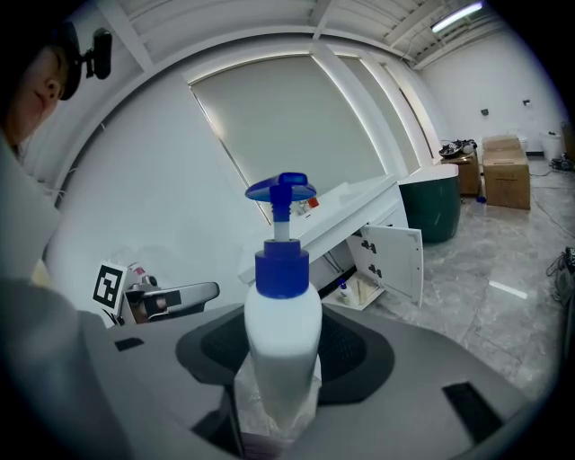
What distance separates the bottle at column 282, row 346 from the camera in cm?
7.1 cm
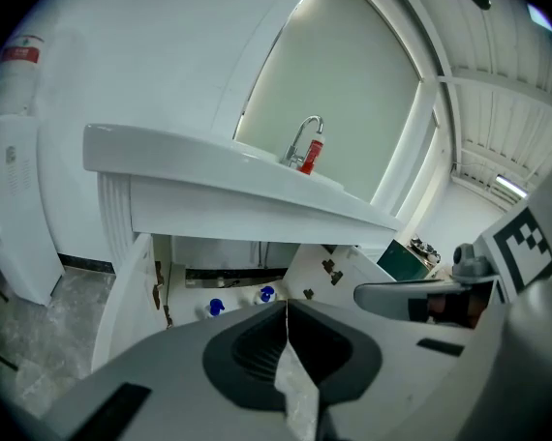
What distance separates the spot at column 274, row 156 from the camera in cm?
69.5 cm
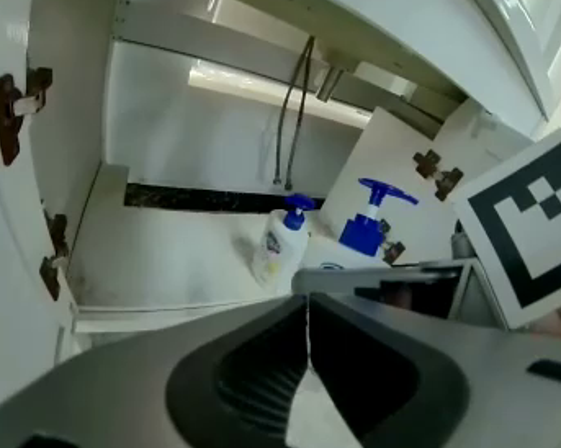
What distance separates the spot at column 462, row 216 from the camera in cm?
8.9 cm
